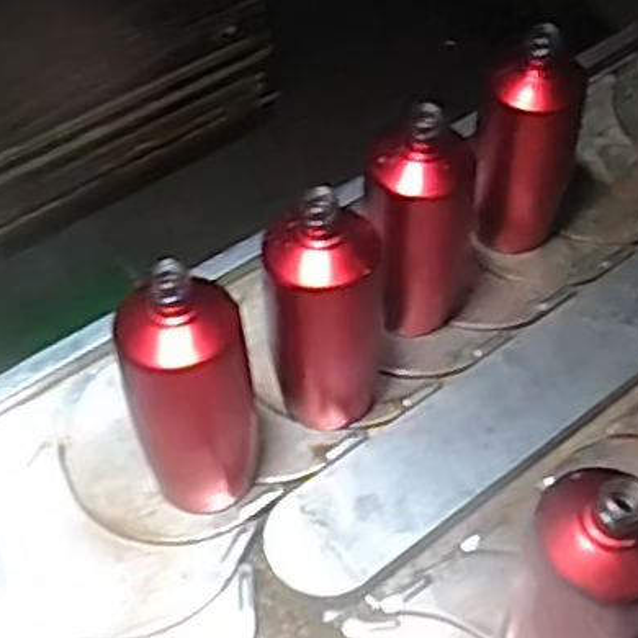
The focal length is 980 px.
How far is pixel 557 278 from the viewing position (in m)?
0.828

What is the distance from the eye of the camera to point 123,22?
5.274 ft

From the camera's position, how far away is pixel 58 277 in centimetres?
172.9

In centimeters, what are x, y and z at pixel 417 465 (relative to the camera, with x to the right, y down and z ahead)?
(7.3, 10.8, 71.4)

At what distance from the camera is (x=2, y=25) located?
1540 mm

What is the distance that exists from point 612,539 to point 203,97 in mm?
1364

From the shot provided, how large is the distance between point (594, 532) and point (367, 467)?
24.5 centimetres

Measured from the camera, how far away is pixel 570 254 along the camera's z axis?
84.2cm

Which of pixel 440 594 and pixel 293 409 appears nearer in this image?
pixel 440 594

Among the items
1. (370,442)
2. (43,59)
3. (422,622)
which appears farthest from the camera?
(43,59)

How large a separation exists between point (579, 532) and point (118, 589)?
0.329 meters

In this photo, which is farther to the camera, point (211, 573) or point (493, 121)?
point (493, 121)

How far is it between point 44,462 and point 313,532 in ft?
0.684

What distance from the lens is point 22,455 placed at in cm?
74.7

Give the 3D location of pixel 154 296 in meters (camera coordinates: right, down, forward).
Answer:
(-0.097, -0.013, 0.590)

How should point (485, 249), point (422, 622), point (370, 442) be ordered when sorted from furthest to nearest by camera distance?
1. point (485, 249)
2. point (370, 442)
3. point (422, 622)

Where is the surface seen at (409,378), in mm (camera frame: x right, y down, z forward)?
(72, 47, 771)

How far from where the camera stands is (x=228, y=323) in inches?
24.64

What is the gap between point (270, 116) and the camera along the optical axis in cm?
176.6

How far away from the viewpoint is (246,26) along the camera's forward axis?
1.672 m

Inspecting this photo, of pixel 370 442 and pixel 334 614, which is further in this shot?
pixel 370 442

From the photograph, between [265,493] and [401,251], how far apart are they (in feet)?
0.672

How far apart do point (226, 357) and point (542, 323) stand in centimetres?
29.7
